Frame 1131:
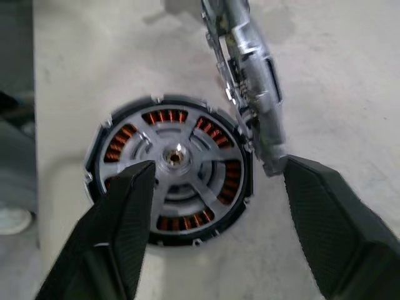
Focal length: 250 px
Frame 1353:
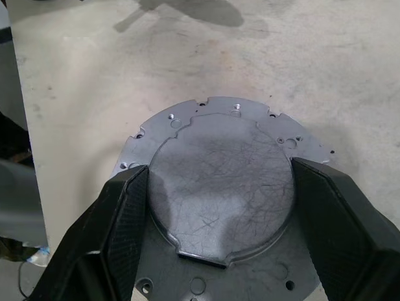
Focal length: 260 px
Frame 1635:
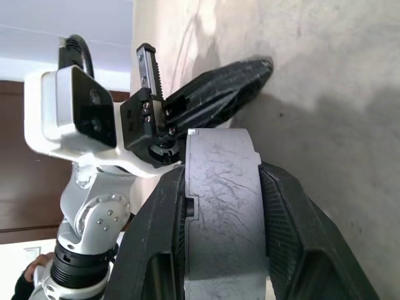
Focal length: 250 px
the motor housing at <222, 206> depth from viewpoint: 0.08 m
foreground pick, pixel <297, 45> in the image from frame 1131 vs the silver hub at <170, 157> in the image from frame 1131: the silver hub at <170, 157> in the image from frame 1131
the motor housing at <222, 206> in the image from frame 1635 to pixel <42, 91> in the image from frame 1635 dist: 0.10 m
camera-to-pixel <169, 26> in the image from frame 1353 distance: 0.20 m
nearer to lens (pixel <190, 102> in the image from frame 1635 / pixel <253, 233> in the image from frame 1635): pixel <253, 233> in the image from frame 1635
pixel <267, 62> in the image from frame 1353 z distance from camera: 0.17 m
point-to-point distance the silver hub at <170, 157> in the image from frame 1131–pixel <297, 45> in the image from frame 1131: 0.19 m
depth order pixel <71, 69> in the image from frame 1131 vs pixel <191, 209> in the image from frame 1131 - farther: pixel <71, 69> in the image from frame 1131
